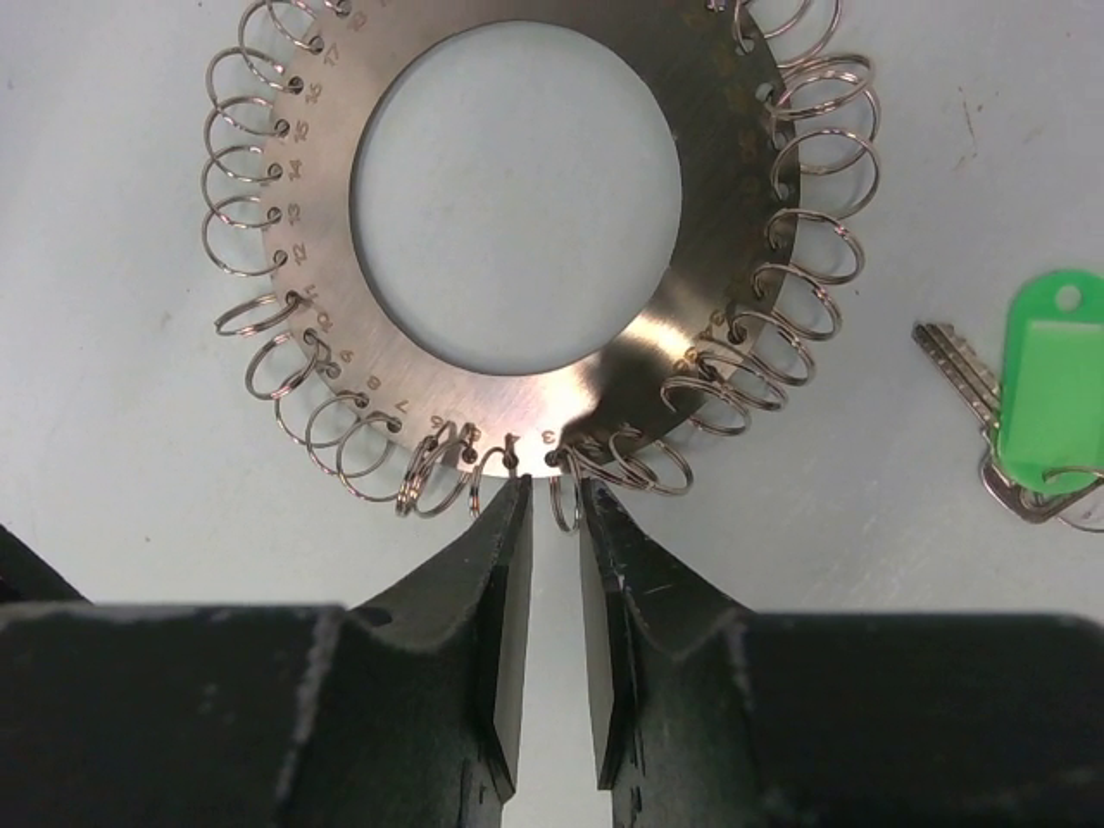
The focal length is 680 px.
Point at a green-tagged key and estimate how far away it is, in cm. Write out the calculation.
Position in the image: (1053, 413)
Edge pixels: (1050, 275), (1050, 494)
Size in pixels = 494 - 275 = 219 px
True size: about 4.8 cm
Distance = focal length * true size / size in pixels = 680 * 4.8 / 219 = 14.9 cm
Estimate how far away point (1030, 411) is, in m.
0.148
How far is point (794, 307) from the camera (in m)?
0.159
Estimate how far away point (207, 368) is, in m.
0.195
